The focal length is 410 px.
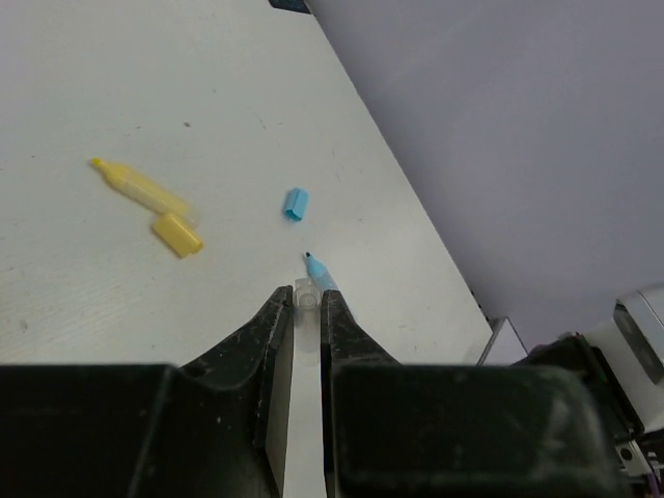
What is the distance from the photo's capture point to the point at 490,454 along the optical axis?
3.0cm

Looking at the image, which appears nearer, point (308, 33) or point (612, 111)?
point (612, 111)

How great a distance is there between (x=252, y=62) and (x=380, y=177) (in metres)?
0.26

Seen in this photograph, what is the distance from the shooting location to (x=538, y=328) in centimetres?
75.1

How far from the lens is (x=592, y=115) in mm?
596

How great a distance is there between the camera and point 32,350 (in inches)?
10.84

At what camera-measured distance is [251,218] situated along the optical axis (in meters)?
0.45

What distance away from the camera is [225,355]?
0.280 ft

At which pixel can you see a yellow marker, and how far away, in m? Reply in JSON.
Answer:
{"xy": [133, 184], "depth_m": 0.357}

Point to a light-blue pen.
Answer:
(320, 274)

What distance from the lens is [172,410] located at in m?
0.04

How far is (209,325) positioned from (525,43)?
0.61 metres

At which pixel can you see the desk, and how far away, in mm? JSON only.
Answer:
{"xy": [93, 301], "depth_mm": 312}

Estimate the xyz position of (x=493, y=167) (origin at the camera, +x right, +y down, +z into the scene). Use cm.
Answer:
(29.1, -14.7, 69.9)

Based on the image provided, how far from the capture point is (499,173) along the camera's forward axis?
0.70 m

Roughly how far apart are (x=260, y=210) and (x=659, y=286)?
36.2 centimetres

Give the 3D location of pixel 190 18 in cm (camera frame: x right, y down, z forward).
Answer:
(-16.6, -29.1, 50.0)

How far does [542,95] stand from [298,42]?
39.1cm

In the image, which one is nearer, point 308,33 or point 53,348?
point 53,348

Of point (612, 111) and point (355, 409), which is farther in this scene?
point (612, 111)
